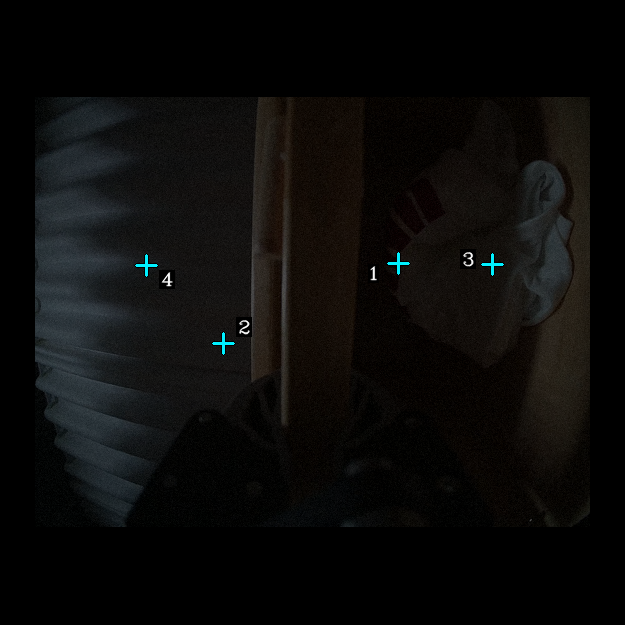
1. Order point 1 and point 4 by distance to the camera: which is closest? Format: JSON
{"value": "point 1"}
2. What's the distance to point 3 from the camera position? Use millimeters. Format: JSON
{"value_mm": 171}
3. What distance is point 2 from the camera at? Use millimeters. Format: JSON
{"value_mm": 1044}
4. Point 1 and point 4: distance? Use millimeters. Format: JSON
{"value_mm": 1152}
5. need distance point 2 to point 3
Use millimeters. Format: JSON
{"value_mm": 1022}
